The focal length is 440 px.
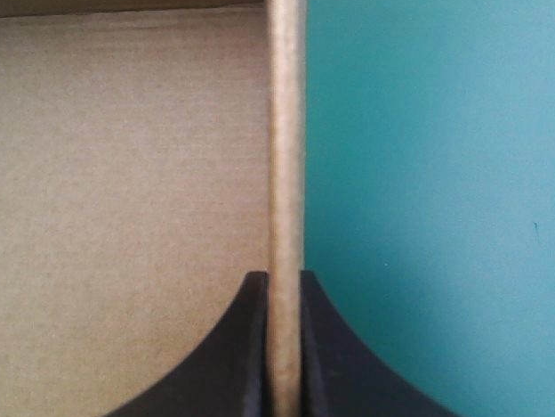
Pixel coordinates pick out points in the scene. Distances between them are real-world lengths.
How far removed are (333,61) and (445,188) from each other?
16.2 cm

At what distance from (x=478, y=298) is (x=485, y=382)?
49mm

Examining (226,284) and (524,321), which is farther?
(524,321)

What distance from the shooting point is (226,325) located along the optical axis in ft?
0.296

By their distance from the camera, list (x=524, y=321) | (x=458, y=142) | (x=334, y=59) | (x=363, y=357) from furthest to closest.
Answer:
(x=334, y=59)
(x=458, y=142)
(x=524, y=321)
(x=363, y=357)

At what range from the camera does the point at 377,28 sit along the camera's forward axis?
1.297 ft

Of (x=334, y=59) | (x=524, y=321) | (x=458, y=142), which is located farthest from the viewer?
(x=334, y=59)

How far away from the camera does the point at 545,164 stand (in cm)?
29.8

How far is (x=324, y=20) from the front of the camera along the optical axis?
425 millimetres

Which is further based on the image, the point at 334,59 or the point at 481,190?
the point at 334,59

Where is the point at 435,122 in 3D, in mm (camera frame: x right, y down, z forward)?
(122, -67, 340)

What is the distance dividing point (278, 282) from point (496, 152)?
0.276 m

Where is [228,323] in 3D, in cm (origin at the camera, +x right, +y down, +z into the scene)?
(-1.0, 2.3, 9.1)

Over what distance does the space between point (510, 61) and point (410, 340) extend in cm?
22.2

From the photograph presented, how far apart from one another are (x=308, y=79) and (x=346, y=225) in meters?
0.151

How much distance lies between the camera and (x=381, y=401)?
6.6 cm

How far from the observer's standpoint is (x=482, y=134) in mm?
322

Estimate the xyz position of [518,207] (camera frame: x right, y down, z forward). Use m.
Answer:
(0.160, -0.001, 0.295)

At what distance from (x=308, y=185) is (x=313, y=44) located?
0.494ft

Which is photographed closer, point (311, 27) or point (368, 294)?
point (368, 294)

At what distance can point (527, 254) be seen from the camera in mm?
283

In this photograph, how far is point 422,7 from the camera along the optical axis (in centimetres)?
38.4

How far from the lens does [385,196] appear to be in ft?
1.095
